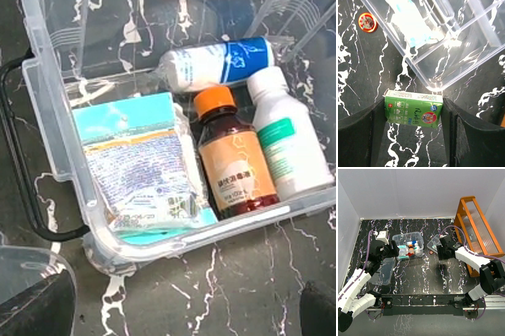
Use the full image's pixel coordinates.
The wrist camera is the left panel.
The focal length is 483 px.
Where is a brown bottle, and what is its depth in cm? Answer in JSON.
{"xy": [232, 162], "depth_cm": 33.7}
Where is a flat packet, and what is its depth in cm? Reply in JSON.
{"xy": [135, 162], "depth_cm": 31.6}
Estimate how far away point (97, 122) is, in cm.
31.0
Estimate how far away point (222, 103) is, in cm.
35.1
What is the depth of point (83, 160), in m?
0.23
